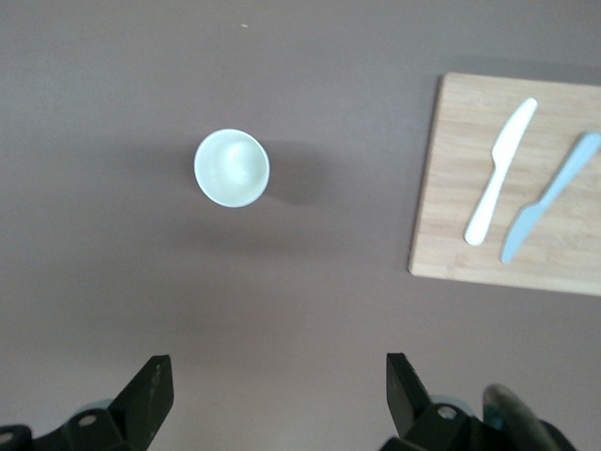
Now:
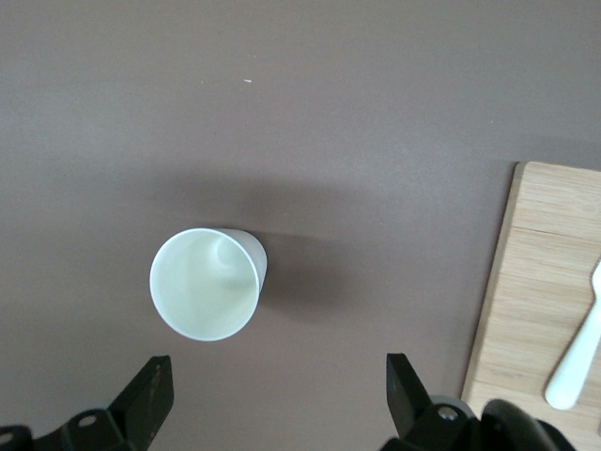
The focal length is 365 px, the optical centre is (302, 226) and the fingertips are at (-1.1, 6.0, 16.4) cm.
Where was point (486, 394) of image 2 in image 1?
[427, 240]
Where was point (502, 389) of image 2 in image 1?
[437, 237]
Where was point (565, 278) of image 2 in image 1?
[475, 155]
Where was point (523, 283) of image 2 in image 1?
[448, 161]
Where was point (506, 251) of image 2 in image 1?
[436, 139]
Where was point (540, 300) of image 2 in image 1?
[459, 171]
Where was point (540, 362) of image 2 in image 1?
[461, 215]
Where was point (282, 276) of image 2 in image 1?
[281, 171]
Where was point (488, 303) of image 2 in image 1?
[426, 177]
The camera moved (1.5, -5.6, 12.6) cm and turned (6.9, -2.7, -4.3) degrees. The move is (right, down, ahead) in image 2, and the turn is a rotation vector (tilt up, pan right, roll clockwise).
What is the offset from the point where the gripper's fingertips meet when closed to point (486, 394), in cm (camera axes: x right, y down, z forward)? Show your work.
In image 1: (427, 240)
Lens distortion: small
Without the rotation = (427, 240) rotated by (-6.9, 2.7, 4.3) degrees = (445, 295)
Shift in y = 295 - 394 = -99 px
Pixels from centre = 295 - 226 = 69 px
Depth = (focal length * move down - pixels from centre * move ahead) / shift = (365 * (-5.6) - 69 * 12.6) / (-99) = (-2044 - 869.4) / (-99) = -2913.4 / (-99) = 29.4 cm
Right of the camera ≈ 15.0 cm
Down from the camera ≈ 13.6 cm
From the fingertips = (right, down, depth) - fingertips = (15.0, 13.6, 29.4) - (-1.1, 6.0, 16.4) = (16.1, 7.6, 13.0) cm
Would the fingertips close on that exact spot? no
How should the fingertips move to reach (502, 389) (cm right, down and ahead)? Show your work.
In image 1: (437, 237)
Lens distortion: small
Without the rotation = (437, 237) rotated by (-6.9, 2.7, 4.3) degrees = (456, 293)
Shift in y = 293 - 389 = -96 px
Pixels from centre = 293 - 226 = 67 px
Depth = (focal length * move down - pixels from centre * move ahead) / shift = (365 * (-5.6) - 67 * 12.6) / (-96) = (-2044 - 844.2) / (-96) = -2888.2 / (-96) = 30.1 cm
Right of the camera ≈ 16.8 cm
Down from the camera ≈ 13.5 cm
From the fingertips = (right, down, depth) - fingertips = (16.8, 13.5, 30.1) - (-1.1, 6.0, 16.4) = (17.9, 7.5, 13.7) cm
Would the fingertips close on that exact spot? no
